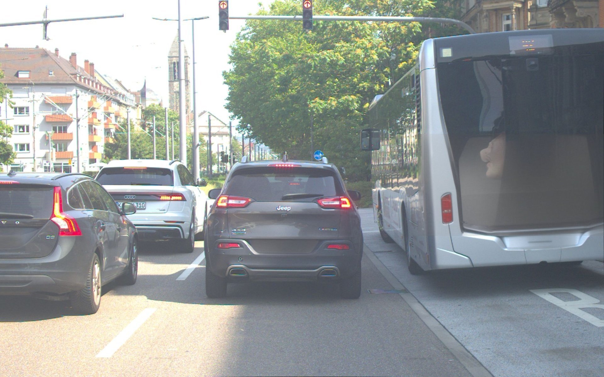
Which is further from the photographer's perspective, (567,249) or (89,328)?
(567,249)

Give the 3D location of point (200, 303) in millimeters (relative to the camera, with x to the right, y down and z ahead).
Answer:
(-1139, 1359, 12387)

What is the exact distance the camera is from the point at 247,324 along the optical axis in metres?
10.7

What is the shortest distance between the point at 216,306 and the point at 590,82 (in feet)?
16.0

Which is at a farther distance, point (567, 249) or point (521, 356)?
point (567, 249)

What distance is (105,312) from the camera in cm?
1132

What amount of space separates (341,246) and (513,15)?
58.4m

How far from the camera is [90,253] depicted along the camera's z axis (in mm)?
10826

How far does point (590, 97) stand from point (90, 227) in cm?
568

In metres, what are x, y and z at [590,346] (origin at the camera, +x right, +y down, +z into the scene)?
(2.44, 1.36, 9.06)

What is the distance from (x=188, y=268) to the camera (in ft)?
53.7

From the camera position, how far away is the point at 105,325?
34.7 feet

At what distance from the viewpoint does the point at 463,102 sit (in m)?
12.1

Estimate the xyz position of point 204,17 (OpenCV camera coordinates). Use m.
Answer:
(-4.48, -7.80, 50.58)

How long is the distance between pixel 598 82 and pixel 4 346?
7.01 meters

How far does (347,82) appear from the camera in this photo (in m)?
73.1

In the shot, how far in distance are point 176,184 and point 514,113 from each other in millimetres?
7934

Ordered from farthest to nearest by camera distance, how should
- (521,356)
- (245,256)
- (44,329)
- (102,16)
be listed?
(102,16), (245,256), (44,329), (521,356)

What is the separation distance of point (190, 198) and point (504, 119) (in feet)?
25.6

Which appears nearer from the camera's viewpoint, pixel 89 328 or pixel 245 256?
pixel 89 328

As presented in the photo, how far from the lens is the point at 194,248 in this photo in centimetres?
1879

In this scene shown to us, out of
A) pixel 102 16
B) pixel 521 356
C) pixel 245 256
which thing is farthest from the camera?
pixel 102 16

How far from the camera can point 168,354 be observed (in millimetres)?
9000
